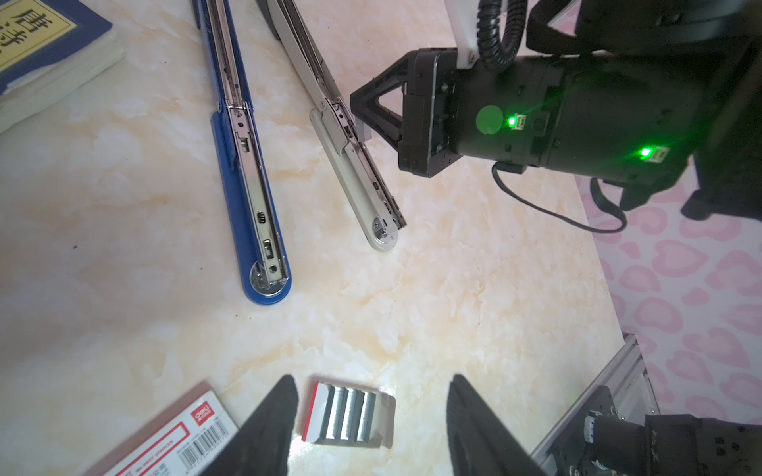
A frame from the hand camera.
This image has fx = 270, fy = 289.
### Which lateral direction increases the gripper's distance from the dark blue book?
right

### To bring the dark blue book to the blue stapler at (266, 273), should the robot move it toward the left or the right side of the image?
right

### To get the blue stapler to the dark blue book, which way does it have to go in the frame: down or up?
up

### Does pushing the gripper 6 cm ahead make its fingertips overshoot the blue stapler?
no

